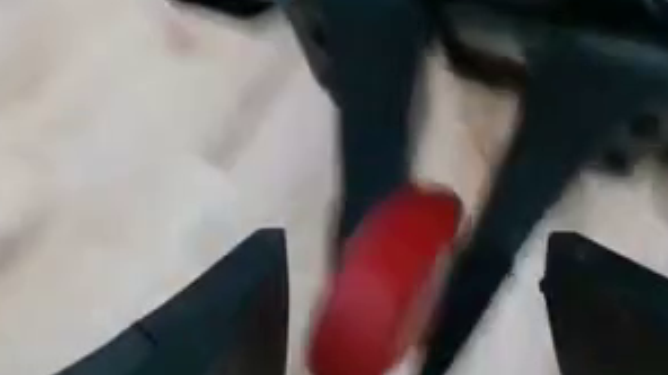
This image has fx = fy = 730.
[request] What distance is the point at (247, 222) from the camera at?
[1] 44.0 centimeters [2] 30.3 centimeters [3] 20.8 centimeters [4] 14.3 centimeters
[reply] 2
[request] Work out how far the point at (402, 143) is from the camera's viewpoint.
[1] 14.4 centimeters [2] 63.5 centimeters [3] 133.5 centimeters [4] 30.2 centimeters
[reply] 1
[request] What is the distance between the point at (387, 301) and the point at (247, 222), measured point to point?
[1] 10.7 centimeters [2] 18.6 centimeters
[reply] 2
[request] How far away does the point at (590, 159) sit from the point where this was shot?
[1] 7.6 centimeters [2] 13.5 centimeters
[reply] 2
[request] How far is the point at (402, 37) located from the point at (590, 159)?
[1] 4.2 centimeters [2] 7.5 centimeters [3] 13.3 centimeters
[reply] 1
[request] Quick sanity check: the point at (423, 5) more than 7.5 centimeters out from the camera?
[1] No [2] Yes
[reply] 2
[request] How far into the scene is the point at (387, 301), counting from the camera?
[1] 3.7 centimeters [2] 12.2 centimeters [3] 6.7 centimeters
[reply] 2
